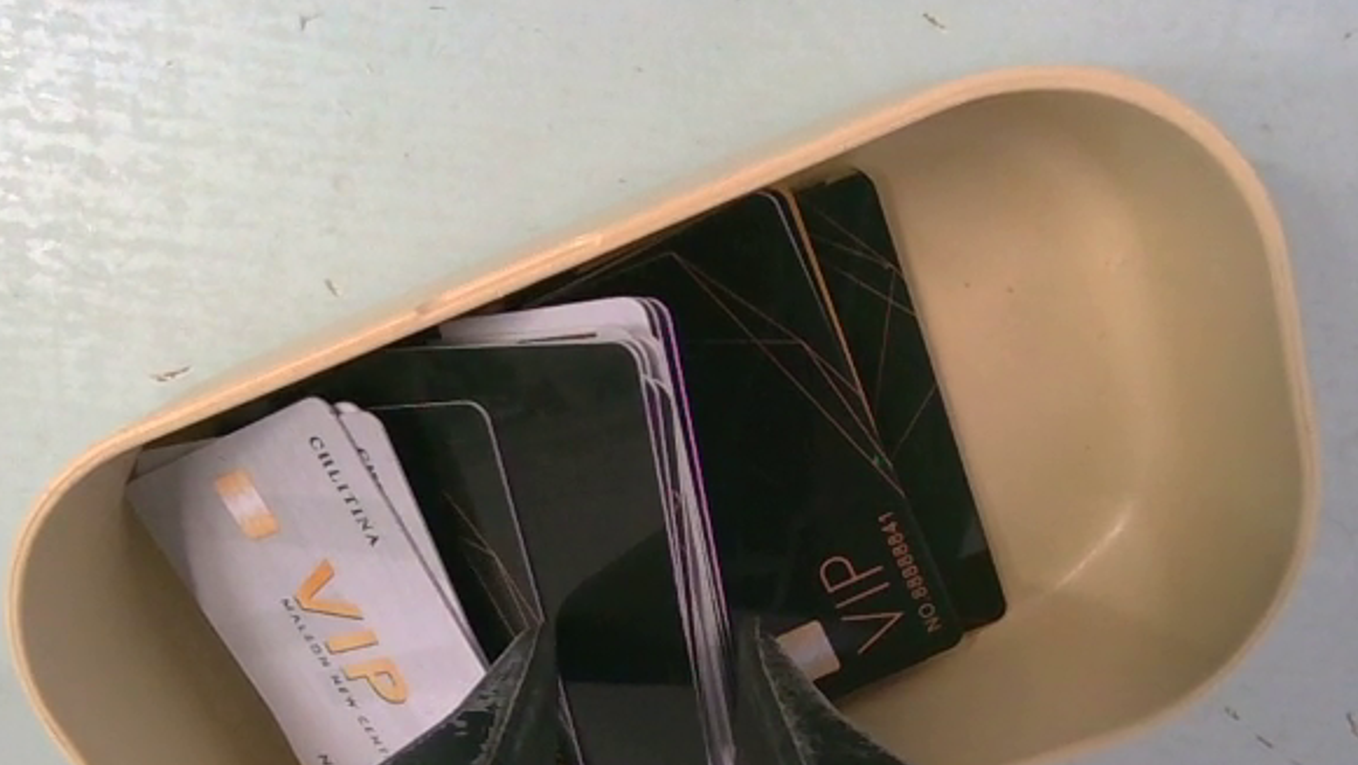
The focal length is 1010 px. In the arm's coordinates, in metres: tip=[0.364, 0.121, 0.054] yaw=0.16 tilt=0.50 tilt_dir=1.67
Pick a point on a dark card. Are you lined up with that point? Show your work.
Dark card: pixel (849, 235)
Where the gripper would land: (645, 648)
Offset right in the image ≈ 0.033 m
Offset up in the image ≈ 0.055 m
Image right, in the arm's axes = (cos(yaw), sin(yaw)) = (cos(0.16), sin(0.16)) = (0.987, 0.159)
Image up, in the arm's axes = (-sin(yaw), cos(yaw)) = (-0.159, 0.987)
Move = offset right * image right + offset up * image up = 0.033 * (0.987, 0.159) + 0.055 * (-0.159, 0.987) = (0.024, 0.060) m
New position = tip + move = (0.364, 0.121) + (0.024, 0.060) = (0.388, 0.181) m
Length of the move = sqrt(0.024^2 + 0.060^2) = 0.065 m
Lined up (within 0.02 m)? 0.065 >= 0.02, so no
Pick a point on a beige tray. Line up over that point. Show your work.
Beige tray: pixel (1083, 218)
Where the gripper would land: (645, 648)
Offset right in the image ≈ 0.072 m
Offset up in the image ≈ 0.057 m
Image right, in the arm's axes = (cos(yaw), sin(yaw)) = (cos(0.16), sin(0.16)) = (0.987, 0.159)
Image up, in the arm's axes = (-sin(yaw), cos(yaw)) = (-0.159, 0.987)
Move = offset right * image right + offset up * image up = 0.072 * (0.987, 0.159) + 0.057 * (-0.159, 0.987) = (0.062, 0.068) m
New position = tip + move = (0.364, 0.121) + (0.062, 0.068) = (0.426, 0.189) m
Length of the move = sqrt(0.062^2 + 0.068^2) = 0.092 m
Lined up before moving (within 0.02 m)? 0.092 >= 0.02, so no
